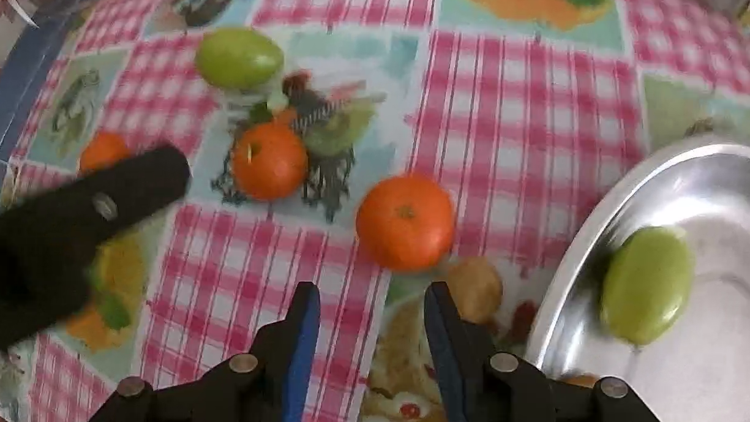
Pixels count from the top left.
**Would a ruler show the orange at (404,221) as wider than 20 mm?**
Yes

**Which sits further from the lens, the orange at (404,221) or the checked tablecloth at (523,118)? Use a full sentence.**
Of the checked tablecloth at (523,118) and the orange at (404,221), the camera is farther from the checked tablecloth.

